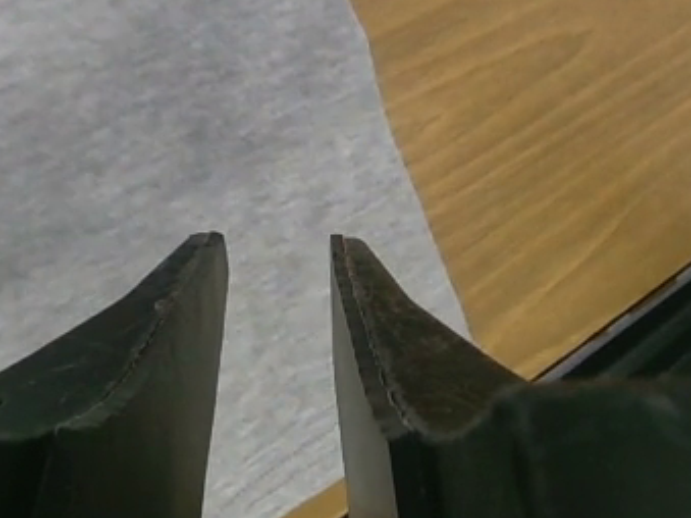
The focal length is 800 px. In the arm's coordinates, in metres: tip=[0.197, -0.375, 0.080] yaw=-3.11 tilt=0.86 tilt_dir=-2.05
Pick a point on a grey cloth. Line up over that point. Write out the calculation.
Grey cloth: at (5, 25)
Where the gripper would land: (162, 191)
Gap right in the image ≈ -0.036 m
Gap up in the image ≈ 0.042 m
Image right, in the arm's axes = (cos(yaw), sin(yaw)) = (cos(-3.11), sin(-3.11)) = (-1.000, -0.032)
Image up, in the arm's axes = (-sin(yaw), cos(yaw)) = (0.032, -1.000)
Move = gap right × image right + gap up × image up = -0.036 × (-1.000, -0.032) + 0.042 × (0.032, -1.000) = (0.037, -0.041) m
Goal = tip + move = (0.197, -0.375) + (0.037, -0.041) = (0.234, -0.416) m
Length of the move = √(0.037² + (-0.041)²) = 0.055 m
Already lined up (within 0.02 m)? 0.055 ≥ 0.02, so no
